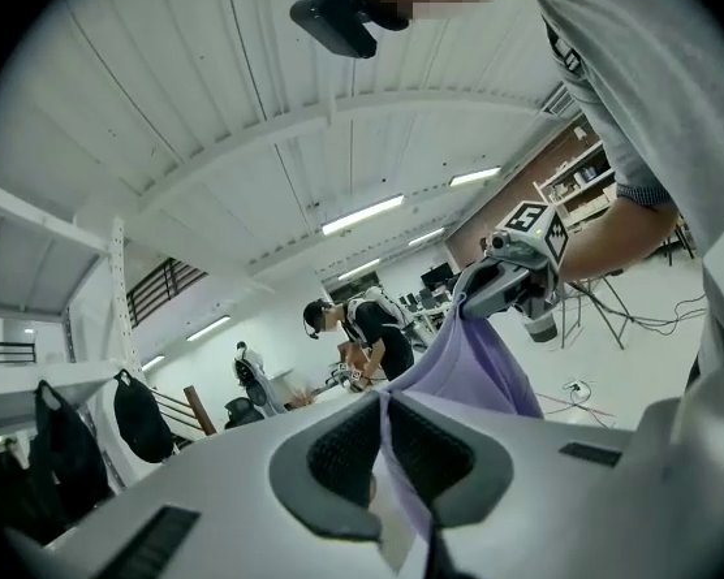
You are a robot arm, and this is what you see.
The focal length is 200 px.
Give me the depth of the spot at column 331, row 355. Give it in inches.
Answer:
Around 157.8 in.
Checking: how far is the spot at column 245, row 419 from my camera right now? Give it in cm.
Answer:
Around 139.1 cm.
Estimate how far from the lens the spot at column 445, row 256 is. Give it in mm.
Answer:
Around 5492 mm.
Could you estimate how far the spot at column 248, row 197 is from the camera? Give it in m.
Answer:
Around 1.793 m.
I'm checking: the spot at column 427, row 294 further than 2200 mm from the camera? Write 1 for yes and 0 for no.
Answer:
1
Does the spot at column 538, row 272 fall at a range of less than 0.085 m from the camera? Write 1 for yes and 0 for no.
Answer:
0
